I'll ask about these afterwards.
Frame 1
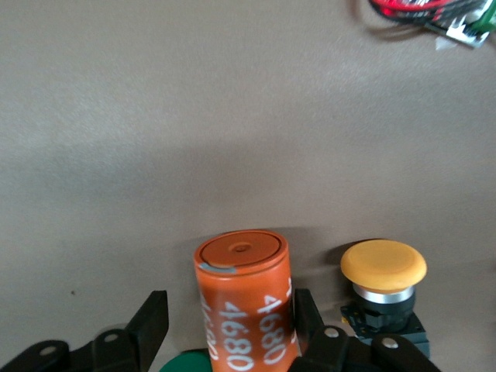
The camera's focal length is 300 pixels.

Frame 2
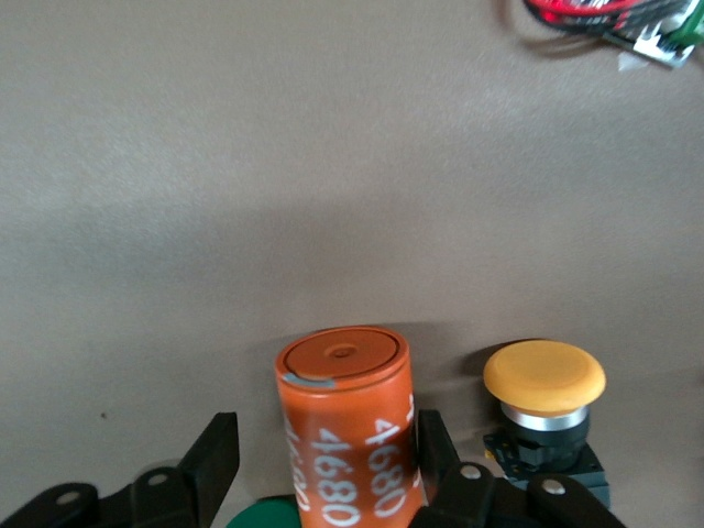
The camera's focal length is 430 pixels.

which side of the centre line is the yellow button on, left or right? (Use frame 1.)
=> right
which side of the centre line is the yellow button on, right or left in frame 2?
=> right
